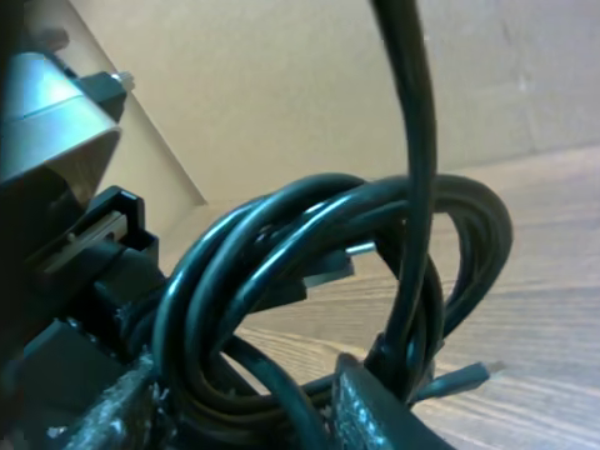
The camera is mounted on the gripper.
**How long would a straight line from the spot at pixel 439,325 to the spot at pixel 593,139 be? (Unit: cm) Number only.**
62.1

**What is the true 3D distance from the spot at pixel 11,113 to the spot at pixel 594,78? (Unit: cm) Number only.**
65.4

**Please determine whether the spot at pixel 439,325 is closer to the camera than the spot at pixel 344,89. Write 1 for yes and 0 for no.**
1

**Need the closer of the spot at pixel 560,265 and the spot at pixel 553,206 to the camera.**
spot at pixel 560,265

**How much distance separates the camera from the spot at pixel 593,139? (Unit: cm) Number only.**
58.8

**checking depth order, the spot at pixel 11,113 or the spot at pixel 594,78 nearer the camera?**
spot at pixel 11,113

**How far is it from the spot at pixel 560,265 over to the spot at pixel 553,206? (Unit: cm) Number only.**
10.5

